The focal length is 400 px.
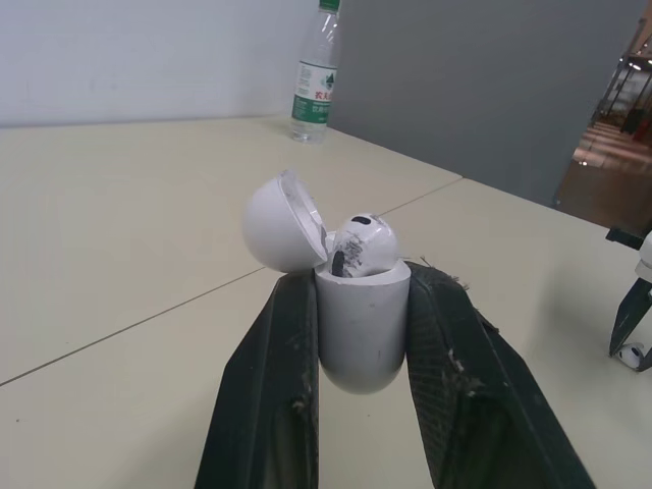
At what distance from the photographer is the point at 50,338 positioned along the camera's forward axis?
0.735ft

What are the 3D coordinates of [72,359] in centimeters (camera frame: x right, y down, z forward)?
(-13.7, 6.2, 21.5)

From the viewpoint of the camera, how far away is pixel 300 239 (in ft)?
0.262

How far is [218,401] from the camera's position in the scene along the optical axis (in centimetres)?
6.1

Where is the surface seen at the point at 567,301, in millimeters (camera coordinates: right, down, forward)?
(226, 53, 370)

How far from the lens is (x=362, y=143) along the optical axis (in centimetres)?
77.1

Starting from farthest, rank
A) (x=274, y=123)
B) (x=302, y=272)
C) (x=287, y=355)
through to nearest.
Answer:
1. (x=274, y=123)
2. (x=302, y=272)
3. (x=287, y=355)

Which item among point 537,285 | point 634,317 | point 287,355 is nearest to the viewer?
point 287,355

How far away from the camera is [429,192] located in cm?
59.2

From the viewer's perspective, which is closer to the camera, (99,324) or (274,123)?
(99,324)

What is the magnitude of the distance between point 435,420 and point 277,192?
2.02 inches

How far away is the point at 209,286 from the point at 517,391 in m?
0.258

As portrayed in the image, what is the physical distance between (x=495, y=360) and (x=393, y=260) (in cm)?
2.7

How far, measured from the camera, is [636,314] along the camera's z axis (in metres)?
0.281

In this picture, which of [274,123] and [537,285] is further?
[274,123]

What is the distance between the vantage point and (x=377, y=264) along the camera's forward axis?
0.260ft

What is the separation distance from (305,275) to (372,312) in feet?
0.050

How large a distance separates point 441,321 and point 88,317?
0.795ft

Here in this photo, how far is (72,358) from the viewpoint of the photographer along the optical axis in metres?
0.216

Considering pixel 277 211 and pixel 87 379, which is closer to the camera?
pixel 277 211

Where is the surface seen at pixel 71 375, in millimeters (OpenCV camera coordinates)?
(-132, 68, 207)

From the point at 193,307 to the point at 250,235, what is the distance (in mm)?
203

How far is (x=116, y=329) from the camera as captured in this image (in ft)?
0.785
